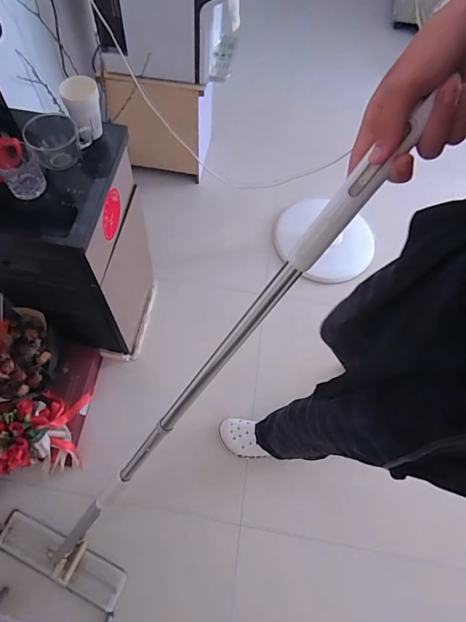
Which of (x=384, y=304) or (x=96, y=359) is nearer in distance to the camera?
(x=384, y=304)

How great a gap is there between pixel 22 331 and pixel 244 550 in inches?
37.40

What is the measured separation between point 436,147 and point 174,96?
111.9 centimetres

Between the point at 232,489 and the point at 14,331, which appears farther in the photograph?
the point at 232,489

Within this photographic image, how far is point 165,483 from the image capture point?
127.6 cm

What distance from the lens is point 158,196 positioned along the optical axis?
1549mm

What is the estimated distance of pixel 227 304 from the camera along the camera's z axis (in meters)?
1.52

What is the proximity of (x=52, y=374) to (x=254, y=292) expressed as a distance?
2.667ft

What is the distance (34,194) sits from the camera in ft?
2.34

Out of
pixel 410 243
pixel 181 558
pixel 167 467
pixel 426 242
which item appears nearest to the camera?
pixel 426 242

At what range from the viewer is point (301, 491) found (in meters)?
1.34

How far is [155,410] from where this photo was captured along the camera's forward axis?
1.40 meters

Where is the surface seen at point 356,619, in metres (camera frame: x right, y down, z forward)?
(0.372, 0.951, 1.246)

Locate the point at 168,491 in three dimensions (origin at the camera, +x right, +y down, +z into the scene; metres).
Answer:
(-0.220, 0.597, 1.263)

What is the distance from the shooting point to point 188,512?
1239 millimetres

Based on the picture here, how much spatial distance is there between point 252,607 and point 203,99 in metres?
1.60

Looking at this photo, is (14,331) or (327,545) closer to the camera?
(14,331)

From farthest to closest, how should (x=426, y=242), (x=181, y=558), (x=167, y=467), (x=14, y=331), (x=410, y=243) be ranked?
(x=167, y=467)
(x=181, y=558)
(x=14, y=331)
(x=410, y=243)
(x=426, y=242)

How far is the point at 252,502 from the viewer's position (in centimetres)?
129.6

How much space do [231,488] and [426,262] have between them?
3.572 ft

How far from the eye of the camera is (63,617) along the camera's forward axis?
1.05 metres

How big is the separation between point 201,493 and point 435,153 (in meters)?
1.25

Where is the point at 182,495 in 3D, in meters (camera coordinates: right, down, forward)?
(-0.172, 0.613, 1.269)
